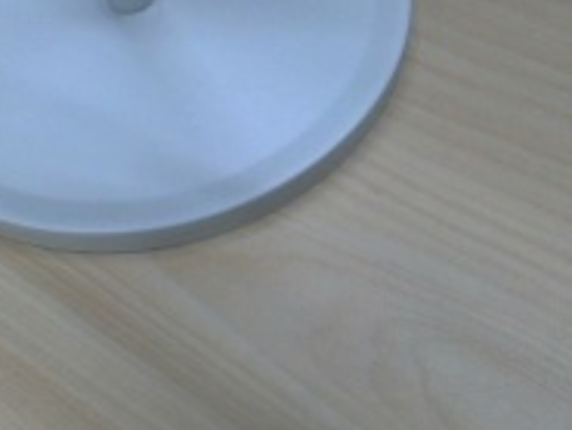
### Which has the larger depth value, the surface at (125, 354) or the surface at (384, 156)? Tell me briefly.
The surface at (384, 156), by depth.

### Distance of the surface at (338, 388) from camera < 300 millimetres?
yes

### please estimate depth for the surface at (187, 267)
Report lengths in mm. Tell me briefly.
Around 212 millimetres.

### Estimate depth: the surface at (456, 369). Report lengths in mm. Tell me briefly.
About 198 millimetres from the camera.

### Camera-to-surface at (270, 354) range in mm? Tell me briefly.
About 199 millimetres from the camera.

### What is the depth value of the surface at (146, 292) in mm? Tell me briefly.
About 208 millimetres from the camera.

